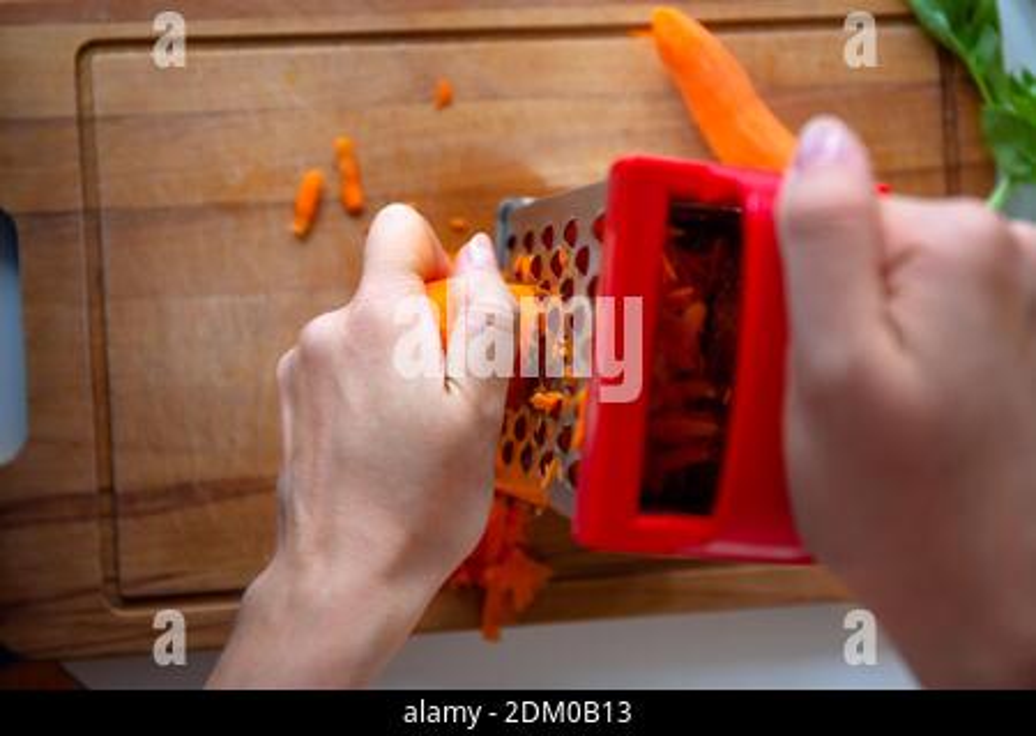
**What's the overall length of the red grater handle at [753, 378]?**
0.103 m

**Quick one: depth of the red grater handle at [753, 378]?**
0.412 m

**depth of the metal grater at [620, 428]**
0.433 m

